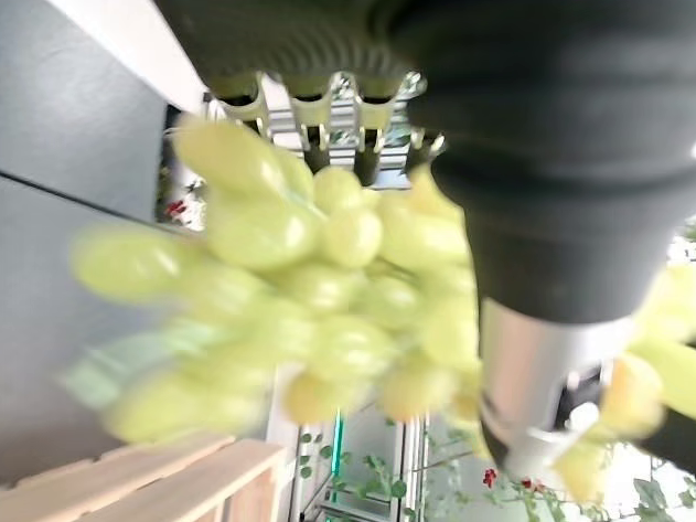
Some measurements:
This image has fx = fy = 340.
how much behind point (x=560, y=381) is point (x=109, y=86)
about 31.5 centimetres
Depth estimate for point (x=227, y=166), please.
about 9.5 centimetres
Measured from the camera, is point (x=53, y=406) farther than point (x=329, y=64)?
yes
Let me know the depth of point (x=676, y=407).
about 10.0 centimetres
Between point (x=287, y=84) and point (x=676, y=407), how far is it?
about 15.6 centimetres
